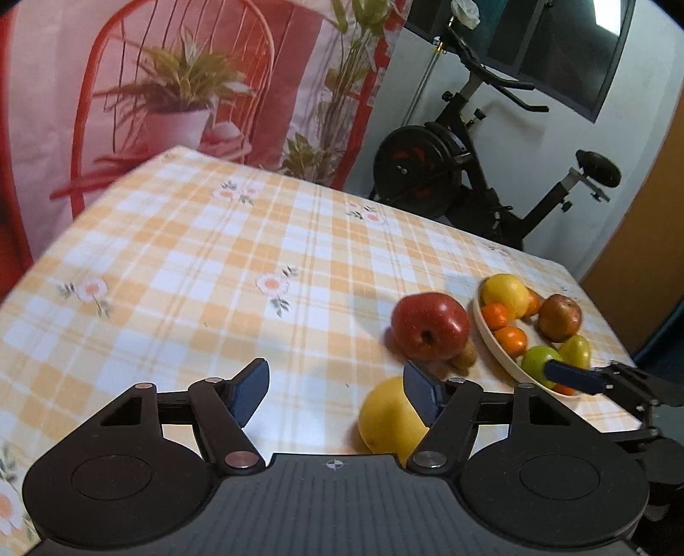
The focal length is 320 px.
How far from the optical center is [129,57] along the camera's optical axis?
308mm

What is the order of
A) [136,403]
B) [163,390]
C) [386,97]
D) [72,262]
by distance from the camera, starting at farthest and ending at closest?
[386,97] → [72,262] → [163,390] → [136,403]

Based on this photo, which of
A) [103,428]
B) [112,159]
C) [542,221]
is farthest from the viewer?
[542,221]

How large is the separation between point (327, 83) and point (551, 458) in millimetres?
889

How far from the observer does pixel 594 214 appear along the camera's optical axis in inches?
41.46

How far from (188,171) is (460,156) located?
1144mm

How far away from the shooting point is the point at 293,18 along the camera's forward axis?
1.593 ft

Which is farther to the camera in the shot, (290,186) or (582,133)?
(582,133)

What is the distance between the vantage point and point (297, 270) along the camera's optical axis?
31.7 cm

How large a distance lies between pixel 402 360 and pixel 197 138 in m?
0.55

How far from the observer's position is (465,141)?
1.19 meters

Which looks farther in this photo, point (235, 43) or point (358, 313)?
point (235, 43)

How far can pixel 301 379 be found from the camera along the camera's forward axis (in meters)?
0.22

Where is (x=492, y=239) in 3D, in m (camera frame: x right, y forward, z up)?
(0.659, 1.215, 0.209)

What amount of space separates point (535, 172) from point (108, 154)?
5.171ft

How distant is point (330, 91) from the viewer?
0.75 meters

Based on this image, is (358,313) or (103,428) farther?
(358,313)

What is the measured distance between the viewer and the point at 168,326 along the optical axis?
8.57 inches

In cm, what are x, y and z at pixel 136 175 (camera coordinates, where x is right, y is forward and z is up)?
(-27.9, 36.6, 16.0)

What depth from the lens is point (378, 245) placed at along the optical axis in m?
0.40

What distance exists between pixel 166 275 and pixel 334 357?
16.3 cm

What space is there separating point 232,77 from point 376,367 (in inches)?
22.76

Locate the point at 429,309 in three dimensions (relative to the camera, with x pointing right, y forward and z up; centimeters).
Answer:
(7.4, 24.2, -1.5)
